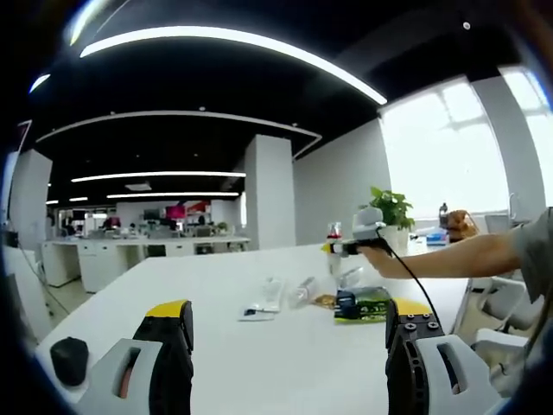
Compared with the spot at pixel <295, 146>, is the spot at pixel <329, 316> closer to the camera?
yes
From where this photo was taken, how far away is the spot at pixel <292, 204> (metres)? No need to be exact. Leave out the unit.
3.4
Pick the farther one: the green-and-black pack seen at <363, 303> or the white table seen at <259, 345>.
green-and-black pack
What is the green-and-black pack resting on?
It's resting on the white table.
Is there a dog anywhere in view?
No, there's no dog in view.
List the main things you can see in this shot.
A white table with small packaged items on it, a black rounded object, yellow-tipped gripper parts, a person's arms, a potted plant, desks, a pillar and windows.
